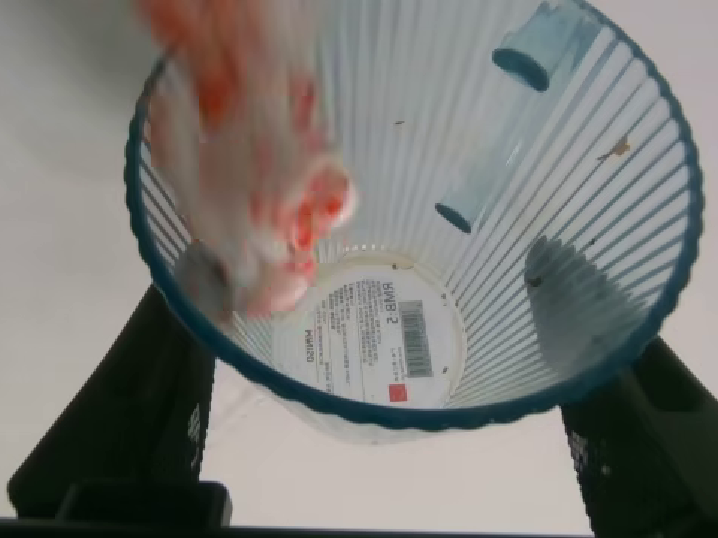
The surface at (33, 230) and the surface at (8, 395) are 3.5 inches apart.
In camera coordinates, the surface at (667, 428) has a depth of 3.0 inches.
The straight-line distance between the surface at (129, 94) and the surface at (77, 354) is 5.1 inches.
Looking through the camera, the surface at (33, 230) is about 8.5 inches away.
Seen from the camera, of the surface at (51, 36) and the surface at (8, 395) the further one is the surface at (8, 395).
Measured from the camera, the surface at (77, 354) is 9.3 inches away.
In camera coordinates, the surface at (129, 94) has a depth of 7.9 inches.
